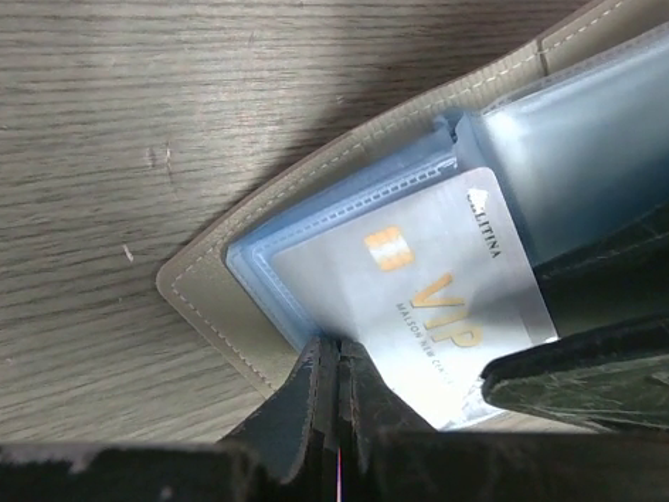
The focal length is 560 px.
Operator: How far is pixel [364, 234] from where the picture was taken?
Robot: Approx. 4.9 in
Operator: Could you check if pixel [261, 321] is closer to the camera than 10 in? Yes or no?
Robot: Yes
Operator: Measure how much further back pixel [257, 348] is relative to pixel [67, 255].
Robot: Approx. 1.2 in
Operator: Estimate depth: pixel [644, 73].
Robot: Approx. 4.5 in
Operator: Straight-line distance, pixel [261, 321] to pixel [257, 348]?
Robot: Approx. 0.3 in
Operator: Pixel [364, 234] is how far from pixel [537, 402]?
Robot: Approx. 2.2 in
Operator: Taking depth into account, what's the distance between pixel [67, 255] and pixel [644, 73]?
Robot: Approx. 4.9 in
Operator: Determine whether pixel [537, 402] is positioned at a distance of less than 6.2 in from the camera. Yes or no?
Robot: Yes
